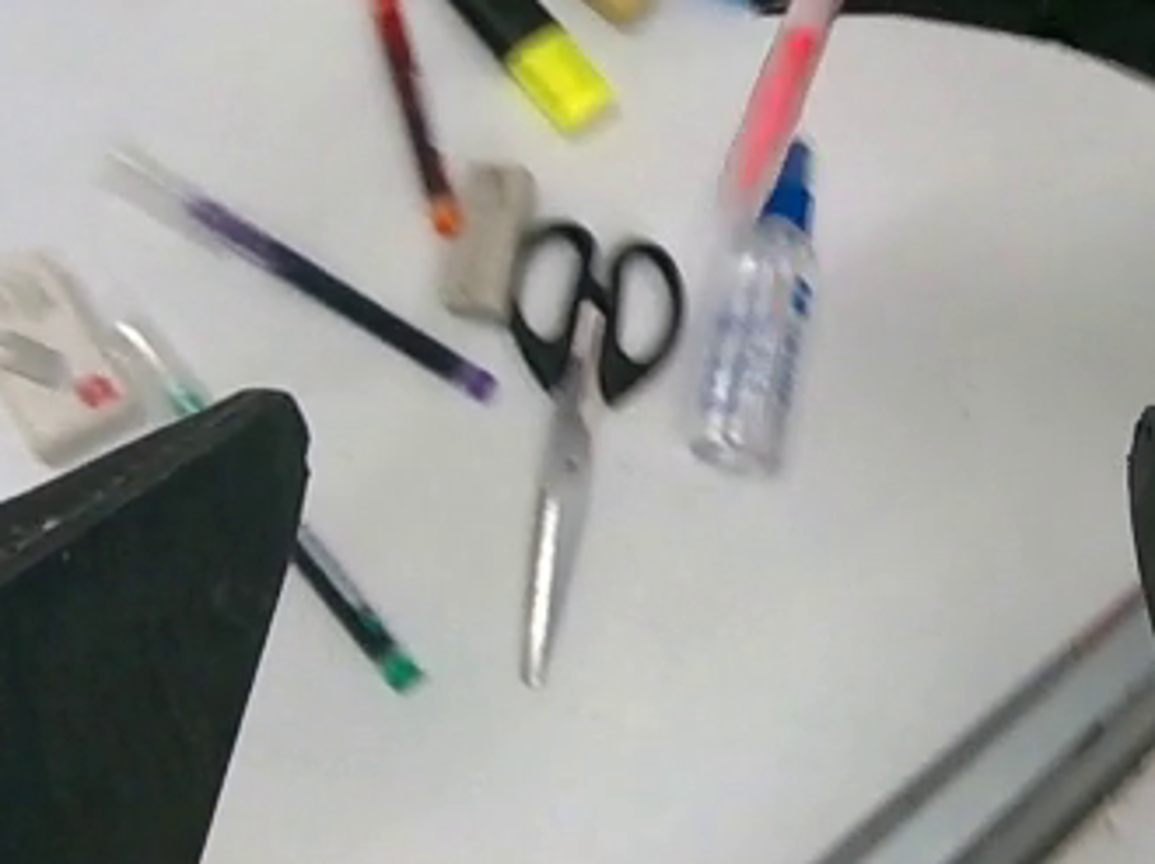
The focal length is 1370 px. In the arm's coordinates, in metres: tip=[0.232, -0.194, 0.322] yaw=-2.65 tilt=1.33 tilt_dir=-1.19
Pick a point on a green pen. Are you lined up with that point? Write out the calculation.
Green pen: at (138, 334)
Spot straight below the gripper: (328, 713)
Error right in the picture ≈ -0.072 m
Error up in the picture ≈ 0.110 m
Picture right, in the arm's axes = (cos(yaw), sin(yaw)) = (cos(-2.65), sin(-2.65)) = (-0.882, -0.472)
Picture up, in the arm's axes = (-sin(yaw), cos(yaw)) = (0.472, -0.882)
Move = error right × picture right + error up × picture up = -0.072 × (-0.882, -0.472) + 0.110 × (0.472, -0.882) = (0.115, -0.063) m
Target = tip + move = (0.232, -0.194) + (0.115, -0.063) = (0.347, -0.257) m
Distance to move = √(0.115² + (-0.063)²) = 0.131 m
Lined up (within 0.02 m)? 0.131 ≥ 0.02, so no
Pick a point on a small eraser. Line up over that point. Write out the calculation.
Small eraser: at (22, 316)
Spot straight below the gripper: (328, 713)
Error right in the picture ≈ -0.104 m
Error up in the picture ≈ 0.105 m
Picture right, in the arm's axes = (cos(yaw), sin(yaw)) = (cos(-2.65), sin(-2.65)) = (-0.882, -0.472)
Picture up, in the arm's axes = (-sin(yaw), cos(yaw)) = (0.472, -0.882)
Move = error right × picture right + error up × picture up = -0.104 × (-0.882, -0.472) + 0.105 × (0.472, -0.882) = (0.141, -0.044) m
Target = tip + move = (0.232, -0.194) + (0.141, -0.044) = (0.373, -0.238) m
Distance to move = √(0.141² + (-0.044)²) = 0.148 m
Lined up before moving (within 0.02 m)? 0.148 ≥ 0.02, so no
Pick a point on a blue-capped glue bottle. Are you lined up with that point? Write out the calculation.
Blue-capped glue bottle: at (768, 278)
Spot straight below the gripper: (328, 713)
Error right in the picture ≈ 0.130 m
Error up in the picture ≈ 0.154 m
Picture right, in the arm's axes = (cos(yaw), sin(yaw)) = (cos(-2.65), sin(-2.65)) = (-0.882, -0.472)
Picture up, in the arm's axes = (-sin(yaw), cos(yaw)) = (0.472, -0.882)
Move = error right × picture right + error up × picture up = 0.130 × (-0.882, -0.472) + 0.154 × (0.472, -0.882) = (-0.042, -0.197) m
Target = tip + move = (0.232, -0.194) + (-0.042, -0.197) = (0.190, -0.391) m
Distance to move = √((-0.042)² + (-0.197)²) = 0.201 m
Lined up (within 0.02 m)? 0.201 ≥ 0.02, so no
